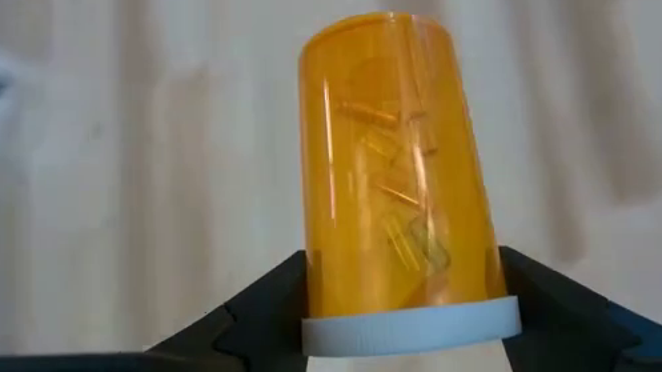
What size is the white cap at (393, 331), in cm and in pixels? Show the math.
Physical span ≈ 4.1 cm
Edges: (303, 341), (519, 318)
Span in pixels = √((519 - 303)² + (341 - 318)²) = 217 px
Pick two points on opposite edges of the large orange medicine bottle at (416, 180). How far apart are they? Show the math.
Physical span ≈ 3.9 cm
Edges: (302, 191), (483, 174)
Span in pixels = √((483 - 302)² + (191 - 174)²) = 182 px
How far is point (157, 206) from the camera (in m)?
0.308
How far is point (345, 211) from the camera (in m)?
0.085
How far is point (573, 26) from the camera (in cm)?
24.0
